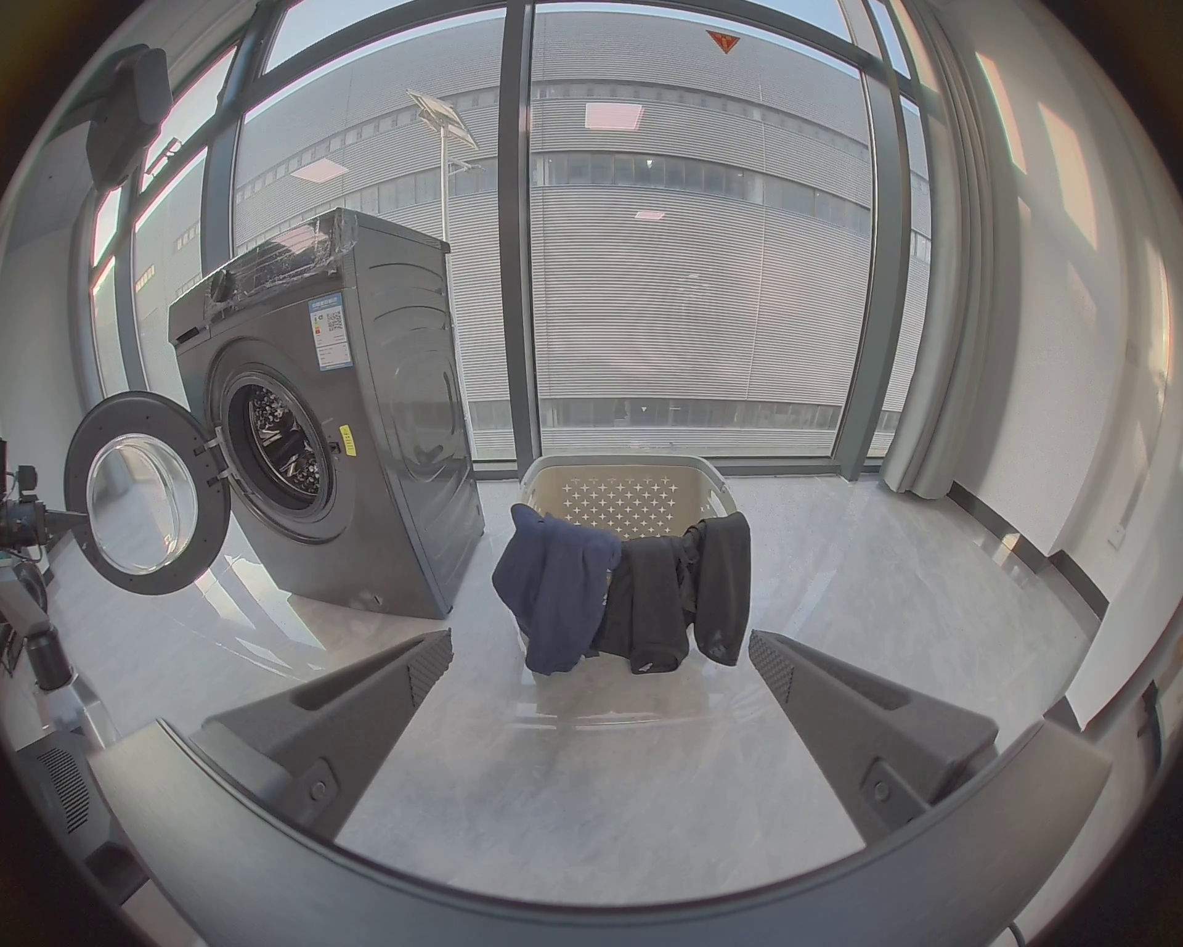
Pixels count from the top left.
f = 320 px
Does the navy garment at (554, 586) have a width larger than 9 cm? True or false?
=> True.
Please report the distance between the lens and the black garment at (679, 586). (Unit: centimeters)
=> Approximately 48.2 cm.
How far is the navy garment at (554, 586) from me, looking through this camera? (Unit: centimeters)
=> Approximately 47.3 cm.
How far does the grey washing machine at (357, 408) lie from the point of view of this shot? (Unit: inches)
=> Approximately 16.9 in.
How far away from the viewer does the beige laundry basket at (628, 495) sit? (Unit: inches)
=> Approximately 28.8 in.
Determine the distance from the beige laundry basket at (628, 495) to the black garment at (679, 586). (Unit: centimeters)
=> Approximately 28.4 cm.
